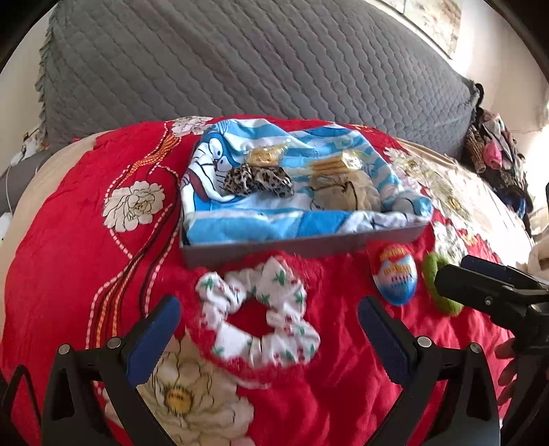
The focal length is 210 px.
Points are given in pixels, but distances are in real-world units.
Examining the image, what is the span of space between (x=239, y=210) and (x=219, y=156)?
0.160 meters

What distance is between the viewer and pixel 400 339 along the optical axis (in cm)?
6.7

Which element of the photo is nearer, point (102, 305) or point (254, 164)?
point (102, 305)

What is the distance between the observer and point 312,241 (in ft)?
0.645

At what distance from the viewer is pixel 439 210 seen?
312 mm

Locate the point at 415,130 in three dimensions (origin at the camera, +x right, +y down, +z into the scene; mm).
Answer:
(655, -479, 718)

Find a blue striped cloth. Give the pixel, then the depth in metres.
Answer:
[274,223], 0.183 metres

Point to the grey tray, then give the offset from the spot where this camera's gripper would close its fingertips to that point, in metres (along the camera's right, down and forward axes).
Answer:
(302, 245), offset (0.029, -0.025, 0.068)

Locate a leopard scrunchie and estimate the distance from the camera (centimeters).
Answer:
(259, 181), 22.3 centimeters

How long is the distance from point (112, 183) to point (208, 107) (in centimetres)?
38.5

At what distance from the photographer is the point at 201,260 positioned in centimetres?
18.5

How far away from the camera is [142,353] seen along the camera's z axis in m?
0.064

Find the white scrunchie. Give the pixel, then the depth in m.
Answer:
[259,317], 0.164 m

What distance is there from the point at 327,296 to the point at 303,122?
454 mm

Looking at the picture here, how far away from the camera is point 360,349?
15.5 centimetres

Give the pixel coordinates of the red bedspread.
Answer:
[69,274]

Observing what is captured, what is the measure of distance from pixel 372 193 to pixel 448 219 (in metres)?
0.202

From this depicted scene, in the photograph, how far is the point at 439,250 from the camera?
0.242 metres

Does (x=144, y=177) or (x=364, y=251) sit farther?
(x=144, y=177)

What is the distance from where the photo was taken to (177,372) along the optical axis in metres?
0.132

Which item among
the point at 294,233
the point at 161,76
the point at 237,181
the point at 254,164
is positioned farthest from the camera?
the point at 161,76

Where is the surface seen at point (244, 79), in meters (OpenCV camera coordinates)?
(-0.075, -0.427, 0.465)
